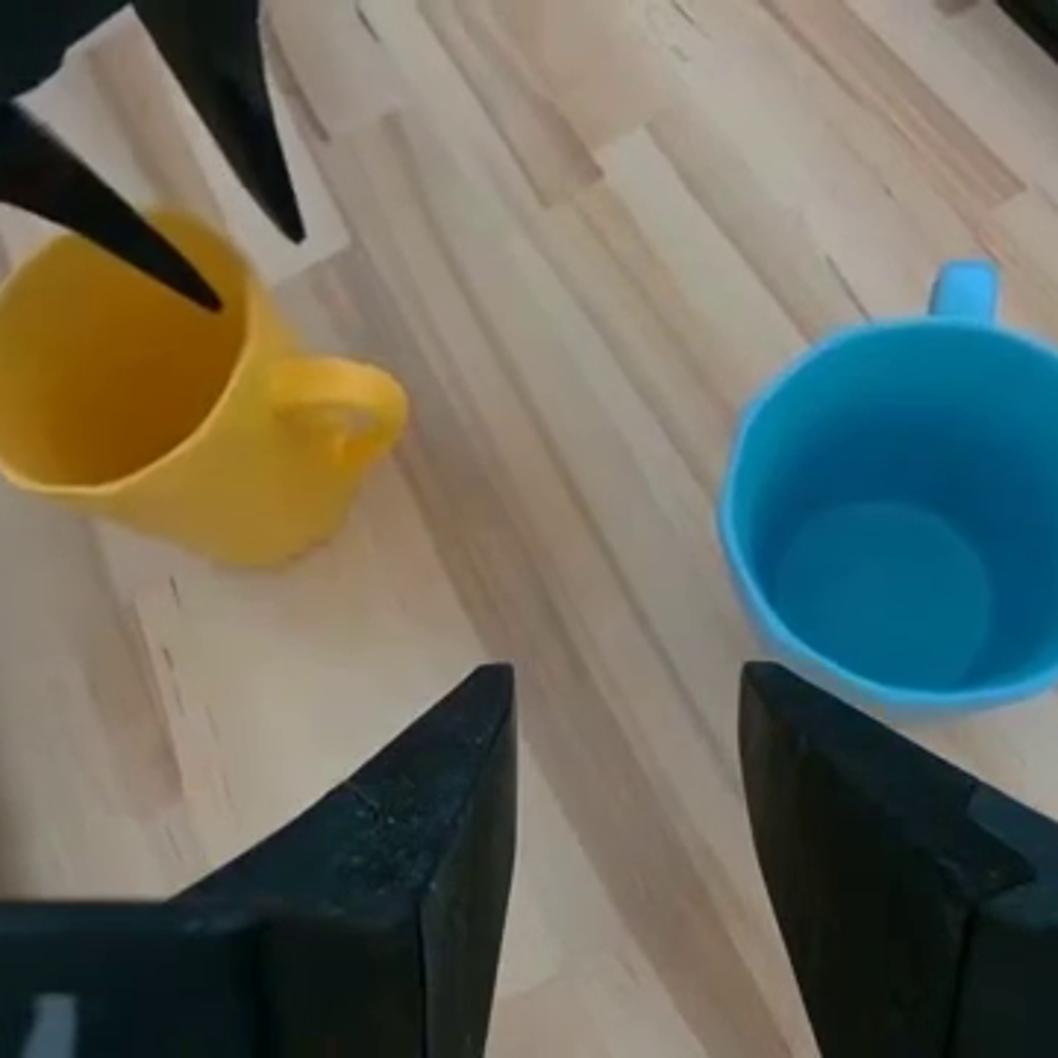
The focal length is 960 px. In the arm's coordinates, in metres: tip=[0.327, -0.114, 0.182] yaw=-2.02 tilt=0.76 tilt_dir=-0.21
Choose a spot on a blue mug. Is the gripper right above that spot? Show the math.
Blue mug: pixel (944, 483)
Where the gripper would land: (725, 832)
Error right in the picture ≈ 0.069 m
Error up in the picture ≈ 0.091 m
Picture right, in the arm's axes = (cos(yaw), sin(yaw)) = (cos(-2.02), sin(-2.02)) = (-0.434, -0.901)
Picture up, in the arm's axes = (-sin(yaw), cos(yaw)) = (0.901, -0.434)
Move = error right · picture right + error up · picture up = 0.069 · (-0.434, -0.901) + 0.091 · (0.901, -0.434) = (0.052, -0.102) m
Target = tip + move = (0.327, -0.114) + (0.052, -0.102) = (0.379, -0.216) m
Length of the move = √(0.052² + (-0.102)²) = 0.114 m
Lined up (within 0.02 m)? 0.114 ≥ 0.02, so no
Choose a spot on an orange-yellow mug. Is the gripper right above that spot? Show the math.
Orange-yellow mug: pixel (160, 412)
Where the gripper would land: (725, 832)
Error right in the picture ≈ -0.168 m
Error up in the picture ≈ 0.128 m
Picture right, in the arm's axes = (cos(yaw), sin(yaw)) = (cos(-2.02), sin(-2.02)) = (-0.434, -0.901)
Picture up, in the arm's axes = (-sin(yaw), cos(yaw)) = (0.901, -0.434)
Move = error right · picture right + error up · picture up = -0.168 · (-0.434, -0.901) + 0.128 · (0.901, -0.434) = (0.188, 0.096) m
Target = tip + move = (0.327, -0.114) + (0.188, 0.096) = (0.515, -0.018) m
Length of the move = √(0.188² + 0.096²) = 0.211 m
Lined up (within 0.02 m)? 0.211 ≥ 0.02, so no
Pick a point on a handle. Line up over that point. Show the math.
Handle: pixel (336, 392)
Where the gripper would land: (725, 832)
Error right in the picture ≈ -0.092 m
Error up in the picture ≈ 0.109 m
Picture right, in the arm's axes = (cos(yaw), sin(yaw)) = (cos(-2.02), sin(-2.02)) = (-0.434, -0.901)
Picture up, in the arm's axes = (-sin(yaw), cos(yaw)) = (0.901, -0.434)
Move = error right · picture right + error up · picture up = -0.092 · (-0.434, -0.901) + 0.109 · (0.901, -0.434) = (0.138, 0.036) m
Target = tip + move = (0.327, -0.114) + (0.138, 0.036) = (0.465, -0.078) m
Length of the move = √(0.138² + 0.036²) = 0.143 m
Lined up before the move (within 0.02 m)? 0.143 ≥ 0.02, so no
